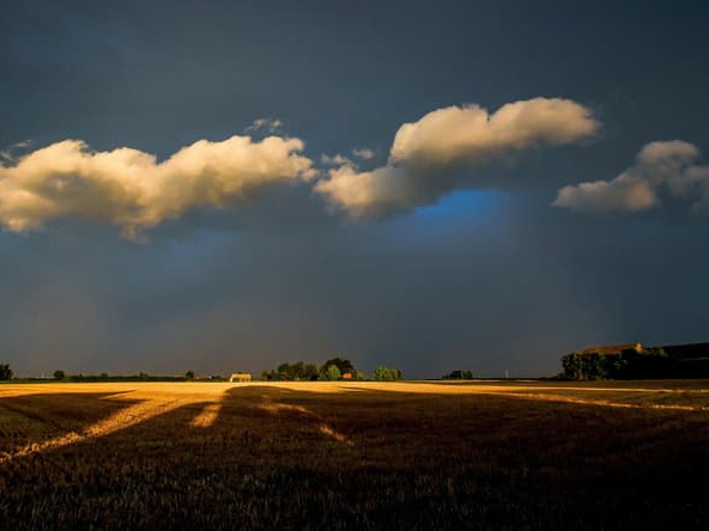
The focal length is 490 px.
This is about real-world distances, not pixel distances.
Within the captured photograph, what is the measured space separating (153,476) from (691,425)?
16539 mm

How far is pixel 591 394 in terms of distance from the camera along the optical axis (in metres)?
40.9

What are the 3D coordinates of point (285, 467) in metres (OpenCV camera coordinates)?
(-1.49, 4.34, 10.29)

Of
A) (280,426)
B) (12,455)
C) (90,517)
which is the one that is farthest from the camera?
(280,426)

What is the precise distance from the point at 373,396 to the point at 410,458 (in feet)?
111

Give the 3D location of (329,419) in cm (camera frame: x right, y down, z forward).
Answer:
(-114, 688, 2153)

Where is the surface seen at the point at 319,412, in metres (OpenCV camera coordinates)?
(-1.94, 7.86, 25.76)

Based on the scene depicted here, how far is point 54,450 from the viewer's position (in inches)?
510

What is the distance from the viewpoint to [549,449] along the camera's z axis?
40.6 feet

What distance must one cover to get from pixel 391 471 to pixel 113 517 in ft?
17.0

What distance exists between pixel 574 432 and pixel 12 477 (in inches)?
594

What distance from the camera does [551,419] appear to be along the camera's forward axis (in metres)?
19.8

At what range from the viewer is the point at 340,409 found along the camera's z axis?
2750cm

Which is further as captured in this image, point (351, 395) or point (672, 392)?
point (351, 395)

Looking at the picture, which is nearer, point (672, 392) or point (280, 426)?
point (280, 426)

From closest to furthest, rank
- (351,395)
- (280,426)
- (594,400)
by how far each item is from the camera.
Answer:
(280,426) → (594,400) → (351,395)

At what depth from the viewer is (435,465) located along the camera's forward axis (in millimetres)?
10266

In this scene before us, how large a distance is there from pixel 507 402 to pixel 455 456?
21259mm

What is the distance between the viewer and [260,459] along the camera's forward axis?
11230mm

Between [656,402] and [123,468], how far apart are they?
29.2 m

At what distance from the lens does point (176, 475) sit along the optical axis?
951 cm

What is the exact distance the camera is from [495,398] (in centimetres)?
3614

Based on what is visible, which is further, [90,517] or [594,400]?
[594,400]
